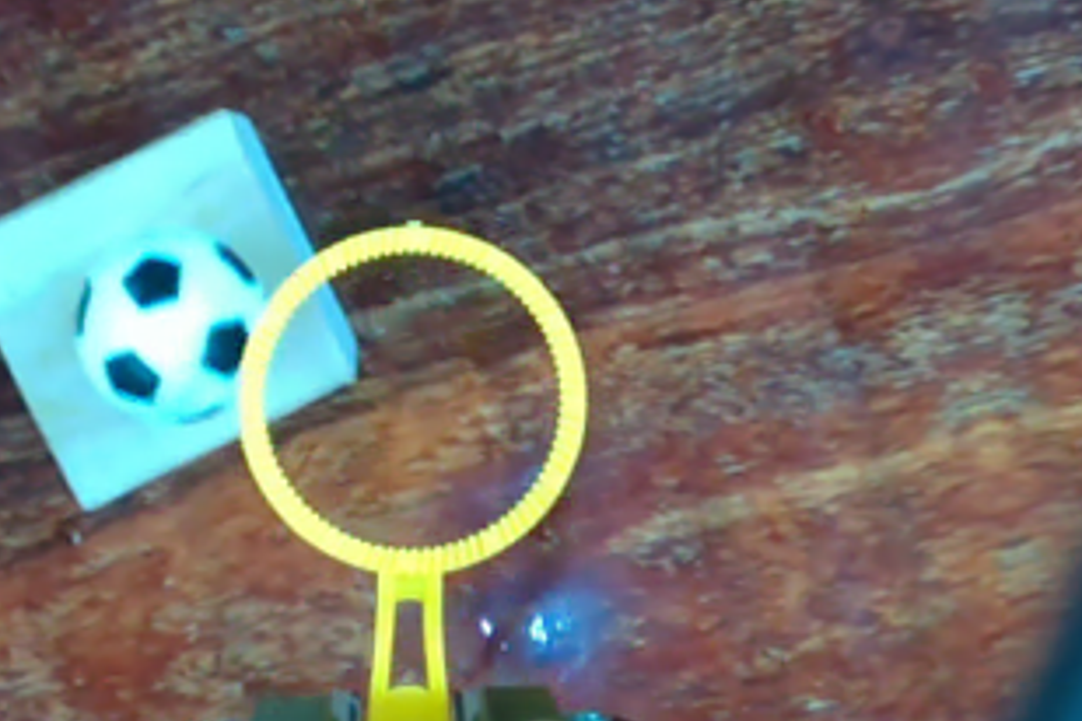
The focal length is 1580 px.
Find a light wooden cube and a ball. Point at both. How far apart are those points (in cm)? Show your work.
Light wooden cube: pixel (197, 183), depth ~ 30.7 cm
Ball: pixel (173, 292), depth ~ 27.6 cm
Difference across the image ~ 2.2 cm
Depth difference = 30.7 - 27.6 = 3.1 cm
Total distance = sqrt(difference across the image**2 + depth difference**2) = sqrt(2.2**2 + 3.1**2) = 3.8 cm
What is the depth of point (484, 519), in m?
0.376
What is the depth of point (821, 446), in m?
0.377
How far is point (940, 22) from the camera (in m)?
0.369
